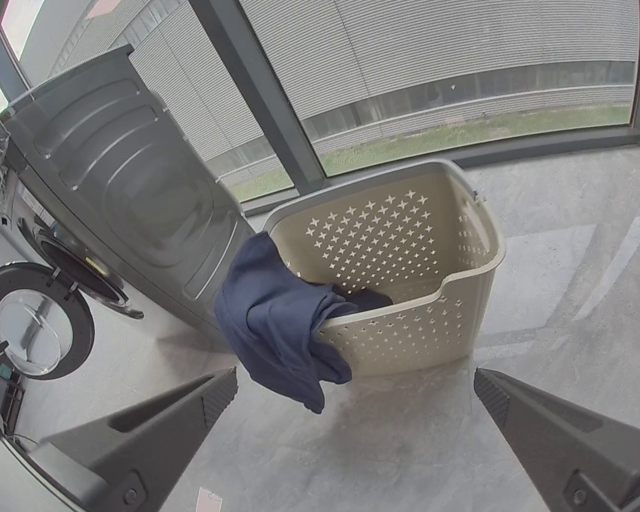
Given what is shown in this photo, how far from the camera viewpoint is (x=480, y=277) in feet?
0.821

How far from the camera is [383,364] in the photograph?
47.5 centimetres

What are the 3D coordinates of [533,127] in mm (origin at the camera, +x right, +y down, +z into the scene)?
(845, -511, 732)

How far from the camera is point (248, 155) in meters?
1.116

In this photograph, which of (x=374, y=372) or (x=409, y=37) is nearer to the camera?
(x=374, y=372)

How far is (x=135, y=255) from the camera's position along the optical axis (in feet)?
1.605

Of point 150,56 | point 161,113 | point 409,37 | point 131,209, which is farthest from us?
point 150,56

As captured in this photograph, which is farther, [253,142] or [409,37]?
[253,142]

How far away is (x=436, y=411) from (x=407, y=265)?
34.0 cm

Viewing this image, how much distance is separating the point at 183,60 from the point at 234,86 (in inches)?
9.80

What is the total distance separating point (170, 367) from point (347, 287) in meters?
0.754

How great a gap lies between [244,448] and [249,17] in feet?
4.280

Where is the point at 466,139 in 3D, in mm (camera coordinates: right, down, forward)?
(582, -467, 858)

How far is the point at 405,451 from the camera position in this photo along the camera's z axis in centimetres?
42.5

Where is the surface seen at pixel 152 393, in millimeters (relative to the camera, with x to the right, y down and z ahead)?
(-645, 523, 819)

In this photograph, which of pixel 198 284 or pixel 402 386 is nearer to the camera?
pixel 402 386

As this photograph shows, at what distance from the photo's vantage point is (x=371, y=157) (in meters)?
1.020

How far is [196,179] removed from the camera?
2.132ft

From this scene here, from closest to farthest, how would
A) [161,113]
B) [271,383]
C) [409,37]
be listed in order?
[271,383] < [161,113] < [409,37]

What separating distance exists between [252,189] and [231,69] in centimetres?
65.6

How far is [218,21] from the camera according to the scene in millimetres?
554

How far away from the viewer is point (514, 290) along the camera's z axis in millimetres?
518

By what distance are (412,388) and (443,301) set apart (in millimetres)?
325
